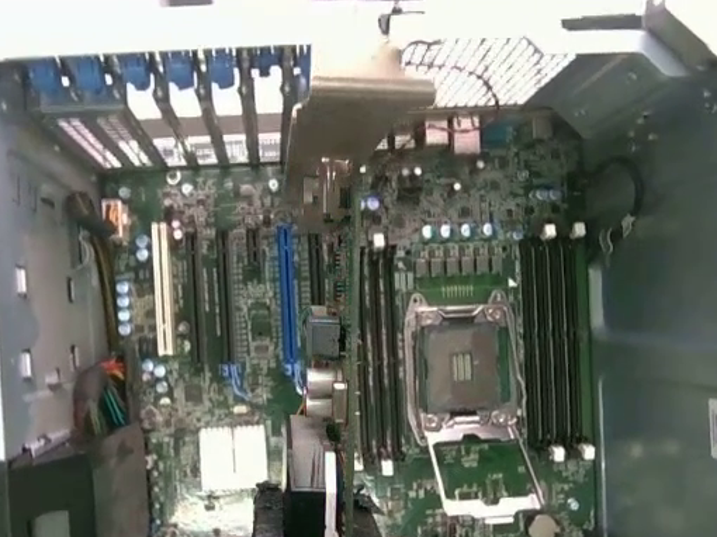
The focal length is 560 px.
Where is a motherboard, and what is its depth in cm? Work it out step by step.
Location: (435, 305)
Opposite edges: (129, 373), (588, 343)
Size in the image = √((588 − 129)² + (373 − 343)²) = 460 px
Actual size ≈ 31.0 cm
Depth = focal length × actual size ÷ size in the image = 560 × 31.0 ÷ 460 = 37.7 cm
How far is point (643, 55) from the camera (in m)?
0.24
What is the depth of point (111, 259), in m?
0.37
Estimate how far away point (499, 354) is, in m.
0.38
